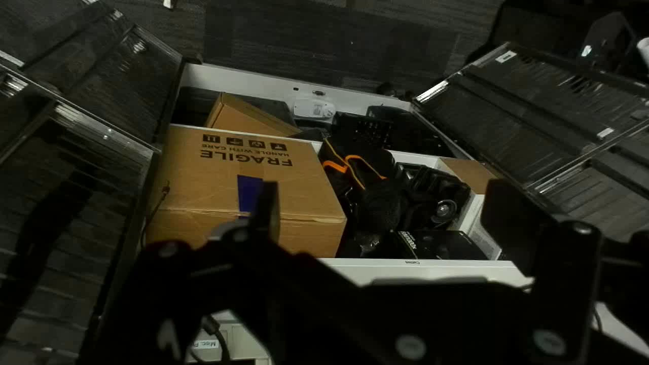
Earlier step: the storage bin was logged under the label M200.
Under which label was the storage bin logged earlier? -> M200
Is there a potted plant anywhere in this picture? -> No, there isn't.
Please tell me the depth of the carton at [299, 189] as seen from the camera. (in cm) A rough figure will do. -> 61
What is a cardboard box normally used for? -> It is used for packing, storing or shipping things.
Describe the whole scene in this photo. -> An open white storage bin sits on a dark floor with its dark, see-through lid flaps folded out to the sides. Inside are a brown cardboard box and a jumble of mostly black items, some with orange trim. Dark gripper parts fill the bottom of the view.
